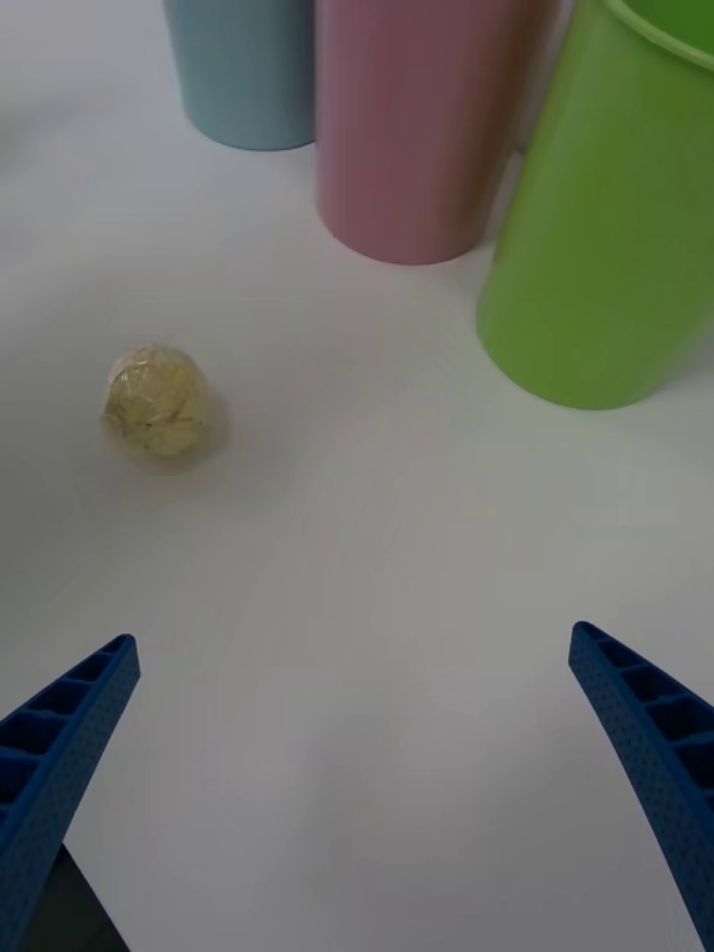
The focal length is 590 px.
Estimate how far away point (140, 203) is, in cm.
47.8
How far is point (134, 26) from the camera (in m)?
0.599
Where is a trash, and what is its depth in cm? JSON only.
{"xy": [161, 405], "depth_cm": 32.9}
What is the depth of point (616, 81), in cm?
26.1
